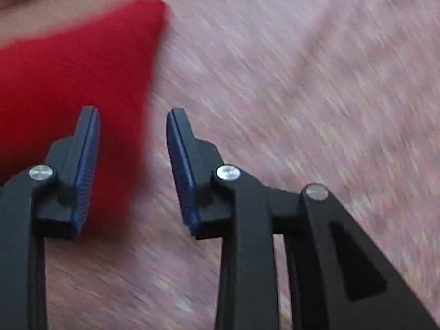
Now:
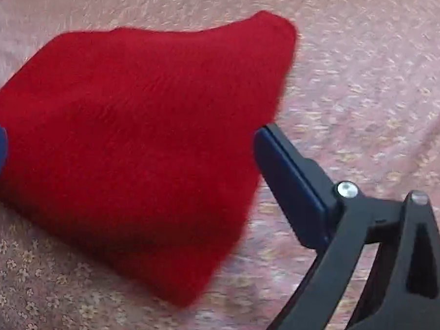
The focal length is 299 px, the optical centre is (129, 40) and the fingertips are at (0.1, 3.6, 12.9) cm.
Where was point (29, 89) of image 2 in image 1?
out of view
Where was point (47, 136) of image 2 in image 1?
out of view
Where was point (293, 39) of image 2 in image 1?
[161, 8]
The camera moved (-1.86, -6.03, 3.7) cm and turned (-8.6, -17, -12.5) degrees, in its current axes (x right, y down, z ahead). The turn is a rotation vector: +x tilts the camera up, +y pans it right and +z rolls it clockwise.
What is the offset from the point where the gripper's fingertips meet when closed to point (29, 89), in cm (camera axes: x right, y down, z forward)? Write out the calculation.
Same point in image 1: out of view, so can't triangulate
Depth by eye ≈ 24.3 cm
Right of the camera ≈ -8.5 cm
Down from the camera ≈ 4.2 cm
From the fingertips = (right, down, depth) − fingertips = (-8.5, 4.2, 24.3) − (0.1, 3.6, 12.9) = (-8.6, 0.6, 11.4) cm
Between the fingers? no
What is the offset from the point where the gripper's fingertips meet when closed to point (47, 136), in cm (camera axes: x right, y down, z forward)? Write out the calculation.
Same point in image 1: out of view, so can't triangulate
Depth by eye ≈ 18.1 cm
Right of the camera ≈ -5.3 cm
Down from the camera ≈ 6.2 cm
From the fingertips = (right, down, depth) − fingertips = (-5.3, 6.2, 18.1) − (0.1, 3.6, 12.9) = (-5.4, 2.6, 5.2) cm
Between the fingers? no
